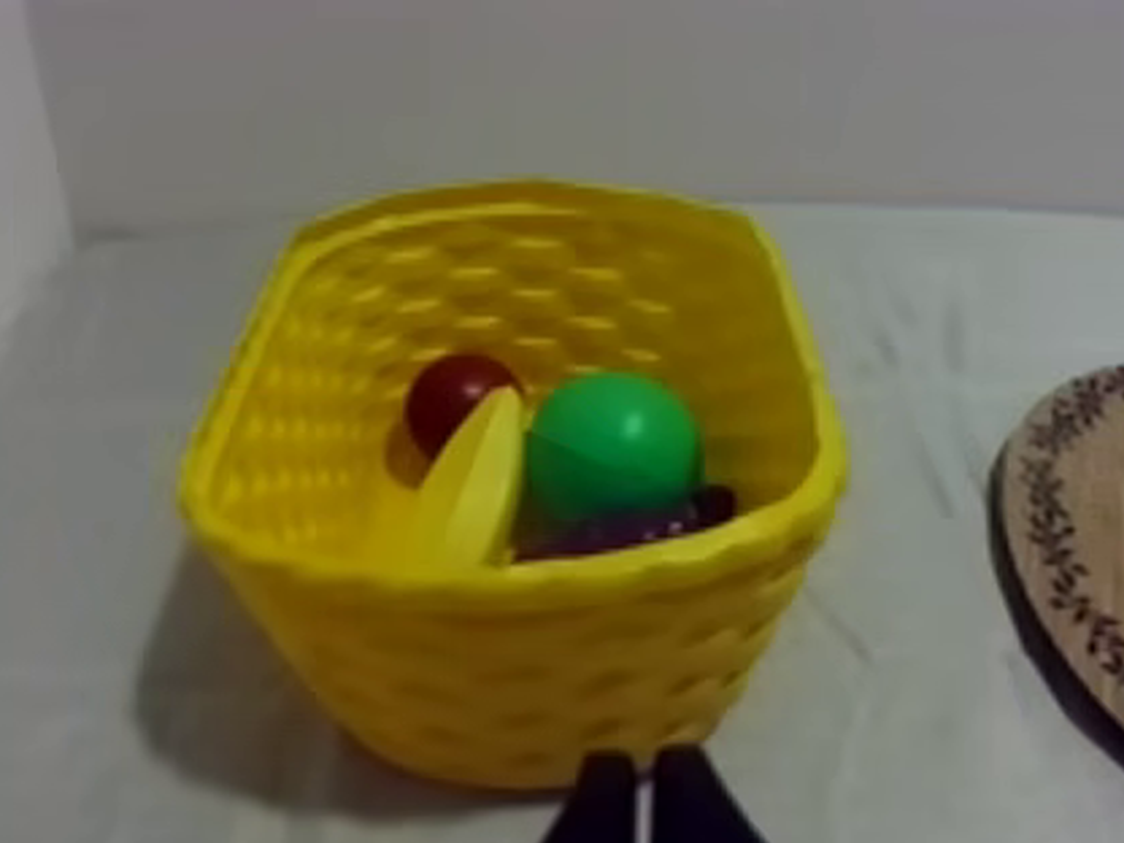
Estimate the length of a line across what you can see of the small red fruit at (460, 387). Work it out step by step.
Real span ~ 4.4 cm
Edge pixels: (408, 432), (492, 360)
Span in pixels = sqrt((492 - 408)**2 + (432 - 360)**2) = 111 px
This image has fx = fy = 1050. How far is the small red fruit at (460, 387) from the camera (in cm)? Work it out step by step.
Distance = focal length * real span / span in pixels = 1050 * 4.4 / 111 = 41.6 cm
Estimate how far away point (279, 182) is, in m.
0.64
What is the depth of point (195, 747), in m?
0.34
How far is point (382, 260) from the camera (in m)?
0.41
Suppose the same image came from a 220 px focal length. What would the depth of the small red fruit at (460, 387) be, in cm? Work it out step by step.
Distance = focal length * real span / span in pixels = 220 * 4.4 / 111 = 8.7 cm
